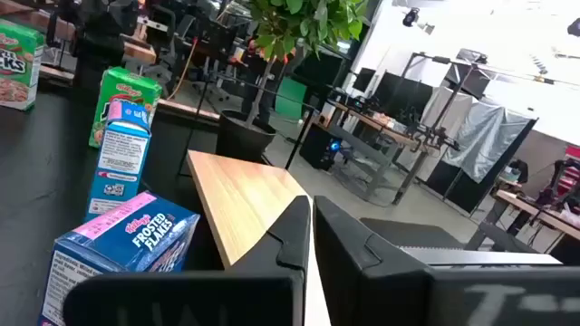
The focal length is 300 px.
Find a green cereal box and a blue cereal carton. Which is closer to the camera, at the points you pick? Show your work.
Green cereal box: at (21, 39), depth: about 45.0 cm
Blue cereal carton: at (136, 239), depth: about 15.8 cm
Compare the depths: 15.8 < 45.0
Answer: blue cereal carton
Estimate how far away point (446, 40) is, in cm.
404.2
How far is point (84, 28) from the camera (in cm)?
56.2
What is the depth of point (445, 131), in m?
3.84
